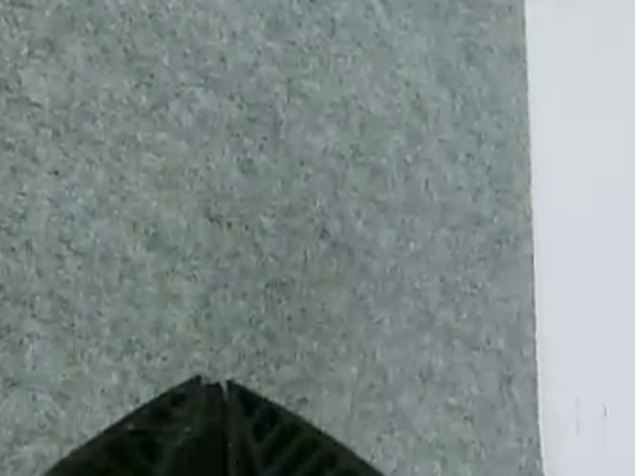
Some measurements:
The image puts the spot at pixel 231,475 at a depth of 12 centimetres.
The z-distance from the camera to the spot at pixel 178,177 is 31 centimetres.
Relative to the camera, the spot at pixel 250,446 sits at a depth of 12 centimetres.
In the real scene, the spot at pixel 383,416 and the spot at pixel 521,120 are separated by 17 centimetres, point to point.
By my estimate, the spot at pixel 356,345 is 34 centimetres from the camera.
